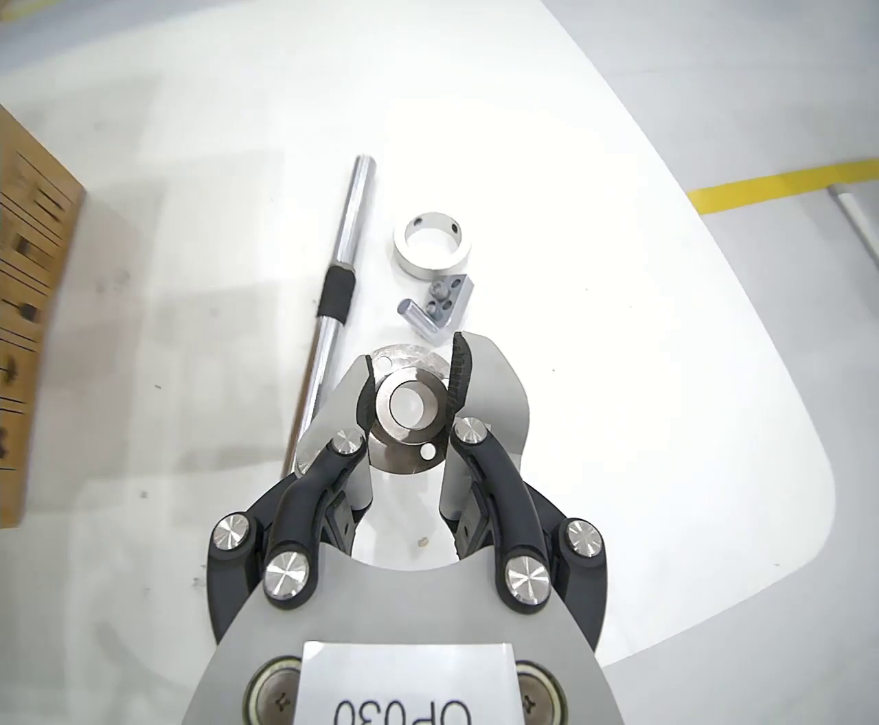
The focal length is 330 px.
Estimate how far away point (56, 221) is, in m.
0.207
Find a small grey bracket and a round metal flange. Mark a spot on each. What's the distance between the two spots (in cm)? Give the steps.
Small grey bracket: at (441, 316), depth ~ 18.7 cm
Round metal flange: at (398, 449), depth ~ 11.4 cm
Difference in the image plane ~ 5.6 cm
Depth difference = 18.7 - 11.4 = 7.3 cm
Distance = sqrt(difference in the image plane**2 + depth difference**2) = sqrt(5.6**2 + 7.3**2) = 9.2 cm
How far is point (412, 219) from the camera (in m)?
0.212
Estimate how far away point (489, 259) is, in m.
0.218
